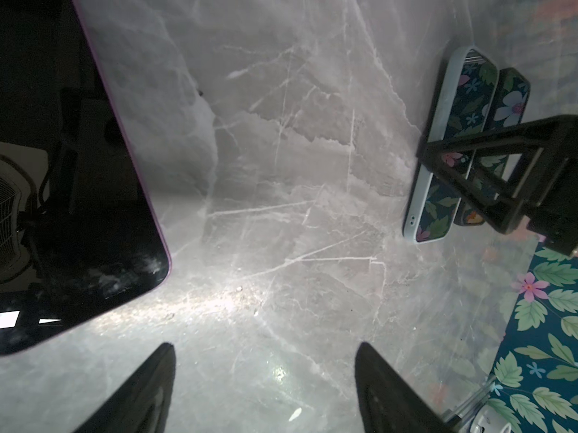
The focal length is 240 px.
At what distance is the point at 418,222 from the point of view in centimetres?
22.5

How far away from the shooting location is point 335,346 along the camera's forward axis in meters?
0.21

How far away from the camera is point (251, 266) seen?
143mm

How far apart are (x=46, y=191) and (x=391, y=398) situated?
0.423 feet

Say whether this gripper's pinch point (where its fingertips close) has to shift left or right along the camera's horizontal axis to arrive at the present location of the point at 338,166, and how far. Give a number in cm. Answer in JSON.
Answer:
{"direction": "right", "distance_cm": 4.2}

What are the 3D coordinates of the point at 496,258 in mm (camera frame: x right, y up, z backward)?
(336, -64, -426)

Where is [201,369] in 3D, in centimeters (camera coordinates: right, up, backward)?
(-5.3, -8.6, -13.9)

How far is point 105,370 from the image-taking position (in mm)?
107

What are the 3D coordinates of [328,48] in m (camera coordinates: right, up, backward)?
(0.021, 0.089, -0.139)

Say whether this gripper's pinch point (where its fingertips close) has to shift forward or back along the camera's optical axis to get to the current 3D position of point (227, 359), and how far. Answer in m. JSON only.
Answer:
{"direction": "forward", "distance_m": 0.056}

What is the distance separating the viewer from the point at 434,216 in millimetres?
236

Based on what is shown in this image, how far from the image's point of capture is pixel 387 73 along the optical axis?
0.567 ft

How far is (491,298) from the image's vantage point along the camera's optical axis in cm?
46.4

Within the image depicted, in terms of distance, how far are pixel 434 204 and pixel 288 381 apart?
19.0 cm

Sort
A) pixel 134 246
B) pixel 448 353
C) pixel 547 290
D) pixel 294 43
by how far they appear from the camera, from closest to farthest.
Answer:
pixel 134 246
pixel 294 43
pixel 448 353
pixel 547 290

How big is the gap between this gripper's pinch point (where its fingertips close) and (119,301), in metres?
0.07

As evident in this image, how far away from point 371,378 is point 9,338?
131 millimetres

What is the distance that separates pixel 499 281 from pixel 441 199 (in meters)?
0.35

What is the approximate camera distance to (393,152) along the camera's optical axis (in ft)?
0.65

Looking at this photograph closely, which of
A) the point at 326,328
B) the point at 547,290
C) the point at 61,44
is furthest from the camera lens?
the point at 547,290

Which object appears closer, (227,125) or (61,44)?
(61,44)

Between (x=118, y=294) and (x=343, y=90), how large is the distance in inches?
6.24

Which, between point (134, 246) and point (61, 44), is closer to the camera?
point (61, 44)

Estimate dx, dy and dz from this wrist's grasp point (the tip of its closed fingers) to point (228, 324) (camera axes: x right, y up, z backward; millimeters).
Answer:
(-27, -10, -50)

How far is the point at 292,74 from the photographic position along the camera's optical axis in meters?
0.13

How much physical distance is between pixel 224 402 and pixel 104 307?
10.6 centimetres

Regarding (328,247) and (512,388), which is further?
(512,388)
